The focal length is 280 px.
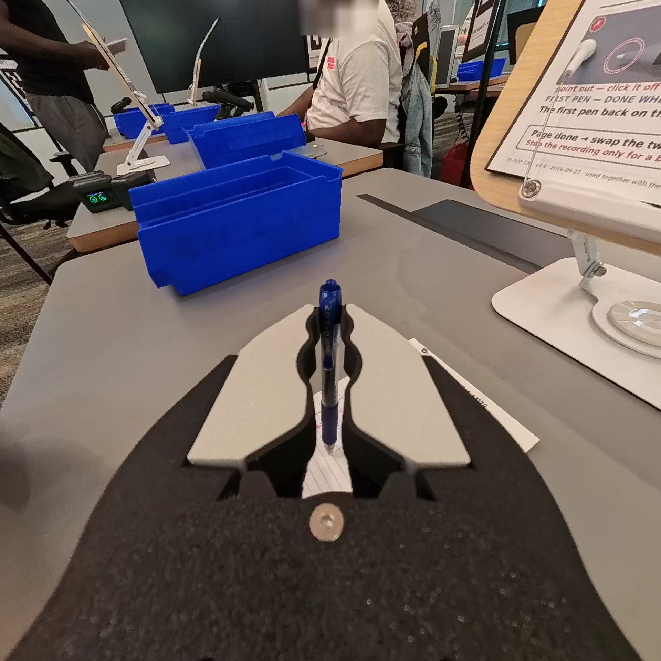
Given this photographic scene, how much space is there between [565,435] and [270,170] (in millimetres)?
580

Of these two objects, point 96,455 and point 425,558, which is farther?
point 96,455

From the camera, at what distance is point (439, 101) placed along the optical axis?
97.91 inches

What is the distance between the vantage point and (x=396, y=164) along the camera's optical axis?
1150 millimetres

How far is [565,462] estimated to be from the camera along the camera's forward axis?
0.189 metres

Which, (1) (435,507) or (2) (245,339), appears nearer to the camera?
(1) (435,507)

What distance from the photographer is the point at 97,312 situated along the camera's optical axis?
38.5cm

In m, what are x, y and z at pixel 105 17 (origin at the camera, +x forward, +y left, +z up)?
(2.892, 2.350, 3.261)

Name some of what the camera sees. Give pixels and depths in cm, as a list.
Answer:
- blue bin [236, 221]: 35.8 cm
- printed sheet [590, 107]: 18.3 cm

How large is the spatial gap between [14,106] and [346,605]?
512.8cm

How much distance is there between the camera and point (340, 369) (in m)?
0.267

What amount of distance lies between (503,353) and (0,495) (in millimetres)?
433

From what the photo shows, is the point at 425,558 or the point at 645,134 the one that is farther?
the point at 645,134

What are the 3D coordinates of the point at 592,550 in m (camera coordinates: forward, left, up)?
(0.155, -0.147, -0.123)

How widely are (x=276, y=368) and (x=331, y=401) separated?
8.5 cm

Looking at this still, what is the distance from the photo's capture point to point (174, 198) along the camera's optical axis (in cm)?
47.5

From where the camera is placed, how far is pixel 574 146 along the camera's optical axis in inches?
7.41

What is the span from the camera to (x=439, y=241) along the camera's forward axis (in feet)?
1.392
